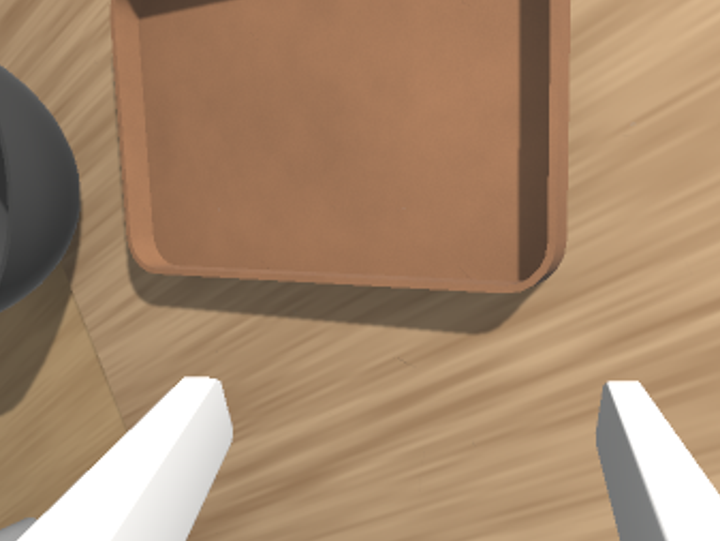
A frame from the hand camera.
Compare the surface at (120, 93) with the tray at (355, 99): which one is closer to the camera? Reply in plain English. Comparing the surface at (120, 93) and the tray at (355, 99), the smaller distance from the camera belongs to the tray at (355, 99).
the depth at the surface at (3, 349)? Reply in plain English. The surface at (3, 349) sits 0.38 m from the camera.
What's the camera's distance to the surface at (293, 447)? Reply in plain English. Seen from the camera, the surface at (293, 447) lies at a depth of 0.25 m.
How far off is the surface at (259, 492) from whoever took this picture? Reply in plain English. The surface at (259, 492) has a depth from the camera of 0.27 m.
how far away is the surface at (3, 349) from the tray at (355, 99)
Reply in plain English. A straight line from the tray at (355, 99) to the surface at (3, 349) would be 0.28 m long.
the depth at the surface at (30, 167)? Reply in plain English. From where the picture was taken, the surface at (30, 167) is about 0.26 m away.
